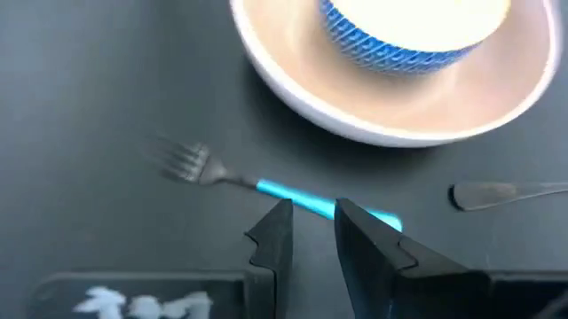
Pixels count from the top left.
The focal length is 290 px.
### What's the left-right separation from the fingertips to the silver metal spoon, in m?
0.124 metres to the right.

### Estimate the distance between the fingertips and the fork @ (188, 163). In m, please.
0.114 metres.

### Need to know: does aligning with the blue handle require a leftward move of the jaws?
No.

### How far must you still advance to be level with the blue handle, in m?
0.070 metres.

